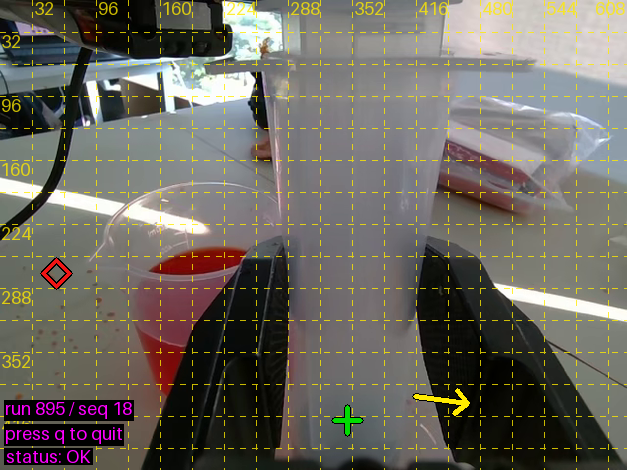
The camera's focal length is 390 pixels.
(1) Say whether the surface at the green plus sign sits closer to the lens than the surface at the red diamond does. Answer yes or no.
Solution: yes
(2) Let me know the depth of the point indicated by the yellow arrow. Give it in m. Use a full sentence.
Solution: Looking through the camera, the point indicated by the yellow arrow is about 0.064 m away.
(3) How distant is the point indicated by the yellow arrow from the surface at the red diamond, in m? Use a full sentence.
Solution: The segment joining the surface at the red diamond and the point indicated by the yellow arrow has a length of 0.349 m.
